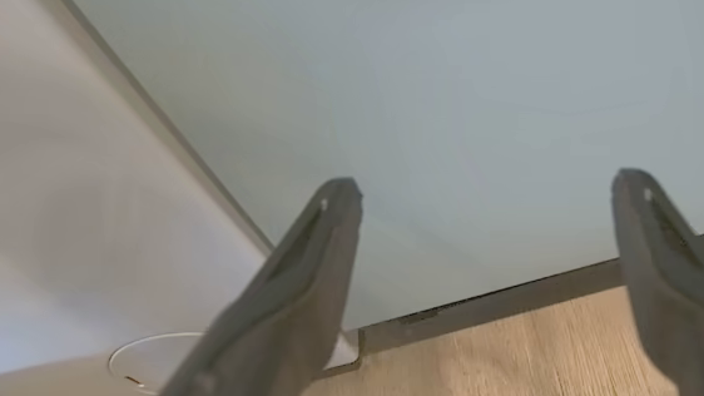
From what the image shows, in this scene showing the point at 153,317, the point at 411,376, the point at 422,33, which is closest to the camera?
the point at 422,33

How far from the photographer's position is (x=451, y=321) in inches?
21.43

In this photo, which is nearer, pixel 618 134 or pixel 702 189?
pixel 618 134

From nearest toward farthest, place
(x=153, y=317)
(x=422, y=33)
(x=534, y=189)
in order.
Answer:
(x=422, y=33)
(x=534, y=189)
(x=153, y=317)

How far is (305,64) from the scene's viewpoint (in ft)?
0.948

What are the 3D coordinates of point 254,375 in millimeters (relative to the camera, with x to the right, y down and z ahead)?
(-11, 20, 78)

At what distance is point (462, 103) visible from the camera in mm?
310

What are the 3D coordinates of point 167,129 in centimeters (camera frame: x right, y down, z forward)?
(-8.8, -3.4, 32.5)

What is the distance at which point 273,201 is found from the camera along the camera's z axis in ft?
1.189

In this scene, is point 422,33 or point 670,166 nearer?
point 422,33

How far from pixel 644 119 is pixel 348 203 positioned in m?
0.279

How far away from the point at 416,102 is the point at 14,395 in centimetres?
39.3

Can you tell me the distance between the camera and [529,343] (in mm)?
509

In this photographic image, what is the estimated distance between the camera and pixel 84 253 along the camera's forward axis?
15.44 inches

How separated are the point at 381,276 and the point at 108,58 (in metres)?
0.219

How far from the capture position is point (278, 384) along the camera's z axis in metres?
0.081

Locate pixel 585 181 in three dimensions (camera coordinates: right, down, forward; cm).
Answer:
(14.2, -0.8, 36.1)

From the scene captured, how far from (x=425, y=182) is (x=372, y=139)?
0.048 metres

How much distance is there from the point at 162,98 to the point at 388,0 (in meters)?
0.116

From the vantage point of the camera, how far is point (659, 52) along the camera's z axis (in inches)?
11.24

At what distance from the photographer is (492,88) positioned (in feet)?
0.990

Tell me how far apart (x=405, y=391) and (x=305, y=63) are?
0.330 meters

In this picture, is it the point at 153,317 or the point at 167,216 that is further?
the point at 153,317
